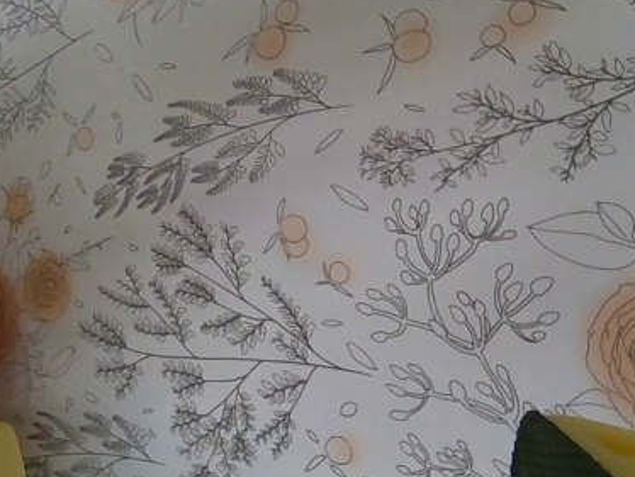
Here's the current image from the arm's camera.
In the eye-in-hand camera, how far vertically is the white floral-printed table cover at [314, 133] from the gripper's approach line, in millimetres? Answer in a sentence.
Viewed through the wrist-mounted camera, the white floral-printed table cover is displaced vertically from the gripper's boresight by 2 millimeters up.
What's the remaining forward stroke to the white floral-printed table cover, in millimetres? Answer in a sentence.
Only counting the approach direction, the white floral-printed table cover is forward of the fingertip plane by 126 millimeters.
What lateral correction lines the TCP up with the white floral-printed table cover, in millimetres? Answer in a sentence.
The left/right gap between the gripper fingers and the white floral-printed table cover measures 15 millimeters to the right.
